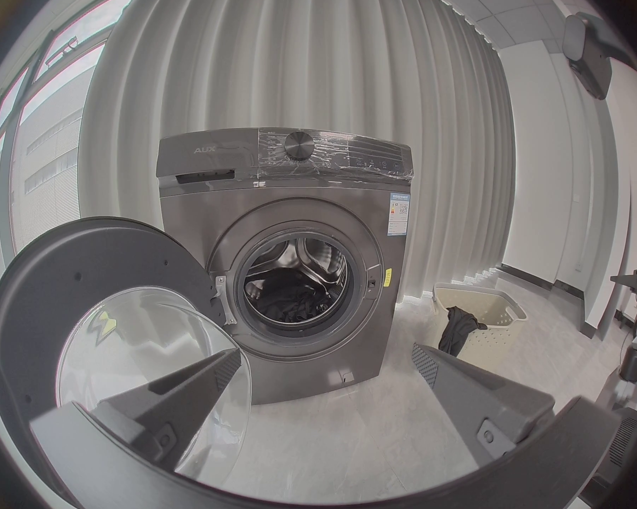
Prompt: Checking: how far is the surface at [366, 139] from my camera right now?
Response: Roughly 369 millimeters.

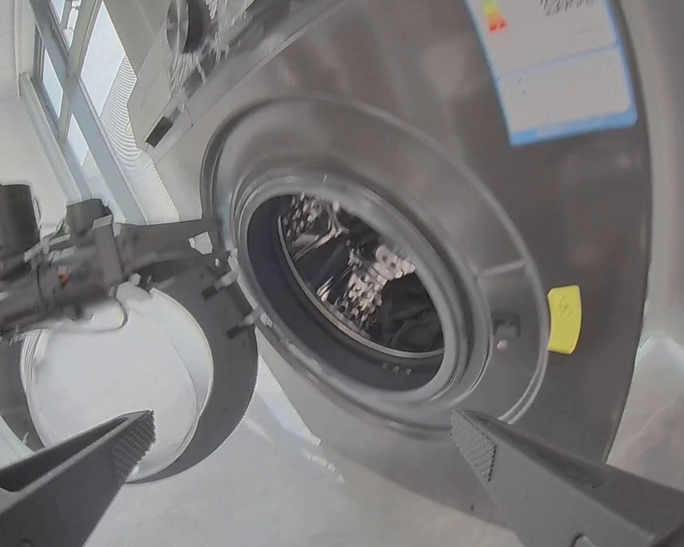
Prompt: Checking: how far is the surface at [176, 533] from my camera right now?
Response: Roughly 584 millimeters.

